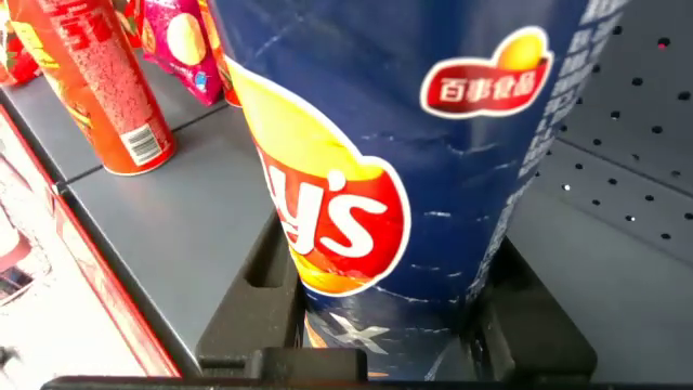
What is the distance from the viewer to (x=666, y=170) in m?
0.242

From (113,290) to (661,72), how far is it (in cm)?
38.5

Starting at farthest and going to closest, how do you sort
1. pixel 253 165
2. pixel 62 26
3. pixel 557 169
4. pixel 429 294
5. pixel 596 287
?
pixel 253 165 → pixel 557 169 → pixel 596 287 → pixel 62 26 → pixel 429 294

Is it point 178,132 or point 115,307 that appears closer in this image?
point 115,307

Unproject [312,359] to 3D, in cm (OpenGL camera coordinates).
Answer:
(-0.6, -3.1, -6.6)

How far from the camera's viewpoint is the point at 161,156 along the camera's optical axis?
0.326 m

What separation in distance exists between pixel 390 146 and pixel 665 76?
26.2 cm

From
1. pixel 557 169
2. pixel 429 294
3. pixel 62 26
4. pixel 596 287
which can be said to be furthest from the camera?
pixel 557 169

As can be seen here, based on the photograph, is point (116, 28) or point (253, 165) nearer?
point (116, 28)

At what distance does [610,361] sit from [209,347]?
0.811ft

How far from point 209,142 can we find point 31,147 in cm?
18.3

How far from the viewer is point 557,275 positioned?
25.7 centimetres

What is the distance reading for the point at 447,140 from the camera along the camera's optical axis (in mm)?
48

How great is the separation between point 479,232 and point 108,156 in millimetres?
332

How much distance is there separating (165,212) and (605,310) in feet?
1.087

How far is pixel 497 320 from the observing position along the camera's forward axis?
0.247ft

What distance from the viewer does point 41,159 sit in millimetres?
346

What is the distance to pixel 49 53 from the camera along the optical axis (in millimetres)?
235

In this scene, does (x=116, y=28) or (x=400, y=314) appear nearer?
(x=400, y=314)

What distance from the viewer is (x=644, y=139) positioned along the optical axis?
241 millimetres

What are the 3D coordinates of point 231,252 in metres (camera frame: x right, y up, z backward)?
(-0.085, -0.043, -0.262)

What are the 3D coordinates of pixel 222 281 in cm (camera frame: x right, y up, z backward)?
(-8.5, -6.0, -24.4)

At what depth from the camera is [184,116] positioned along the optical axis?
1.272 feet
